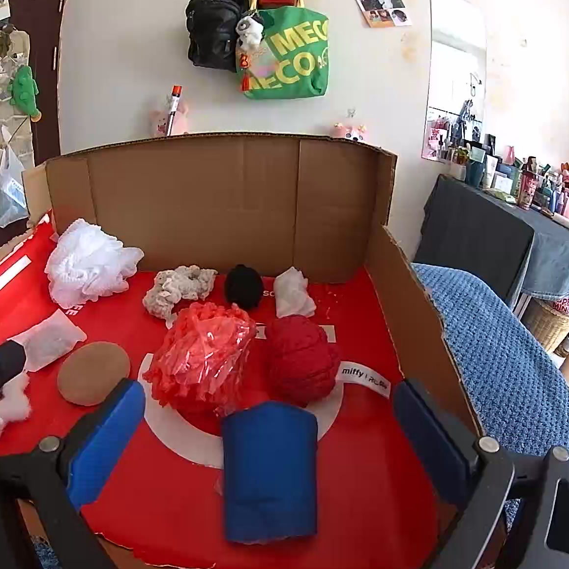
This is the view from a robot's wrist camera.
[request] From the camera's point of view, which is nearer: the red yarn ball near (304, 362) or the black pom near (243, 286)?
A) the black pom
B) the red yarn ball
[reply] B
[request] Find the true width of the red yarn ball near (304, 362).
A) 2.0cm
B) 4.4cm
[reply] B
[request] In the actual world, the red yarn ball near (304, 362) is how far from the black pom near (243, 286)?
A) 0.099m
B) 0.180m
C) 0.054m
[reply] A
